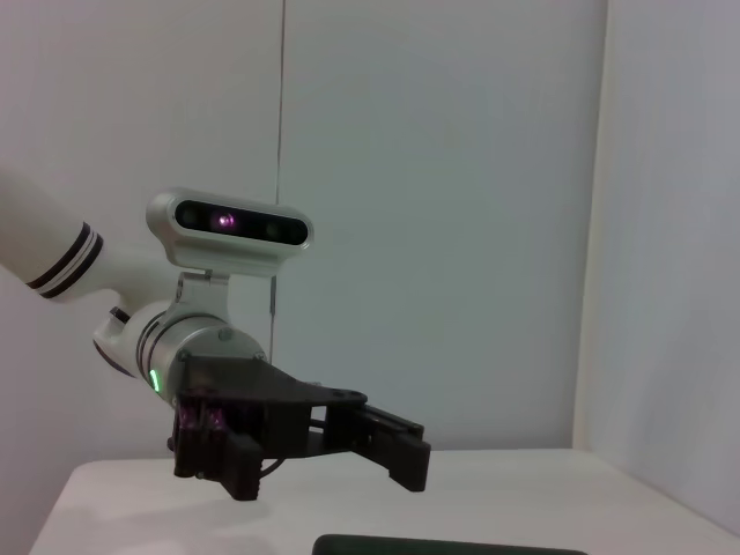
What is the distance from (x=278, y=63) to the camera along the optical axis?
2.373ft

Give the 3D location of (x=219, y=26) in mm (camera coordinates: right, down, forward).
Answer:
(-158, -253, 703)

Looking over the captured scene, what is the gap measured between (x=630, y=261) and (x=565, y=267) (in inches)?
3.52

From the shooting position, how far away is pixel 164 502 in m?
0.626

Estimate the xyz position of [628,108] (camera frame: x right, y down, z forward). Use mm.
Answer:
(273, -187, 770)

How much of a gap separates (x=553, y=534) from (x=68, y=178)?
0.556m

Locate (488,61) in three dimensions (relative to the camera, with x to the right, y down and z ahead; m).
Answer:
(0.122, -0.241, 0.778)

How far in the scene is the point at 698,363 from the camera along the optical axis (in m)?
0.652

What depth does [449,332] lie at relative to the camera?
2.635 ft

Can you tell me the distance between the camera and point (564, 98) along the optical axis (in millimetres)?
807

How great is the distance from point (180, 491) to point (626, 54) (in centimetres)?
64.8

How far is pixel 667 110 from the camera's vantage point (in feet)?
2.331

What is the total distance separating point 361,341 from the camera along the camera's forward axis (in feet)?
2.555

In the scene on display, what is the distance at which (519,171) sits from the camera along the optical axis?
0.803 metres

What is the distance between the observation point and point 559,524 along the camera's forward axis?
631mm

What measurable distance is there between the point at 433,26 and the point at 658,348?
41.2cm

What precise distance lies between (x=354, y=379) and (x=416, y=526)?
21.0 centimetres

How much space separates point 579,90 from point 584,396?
0.356 meters
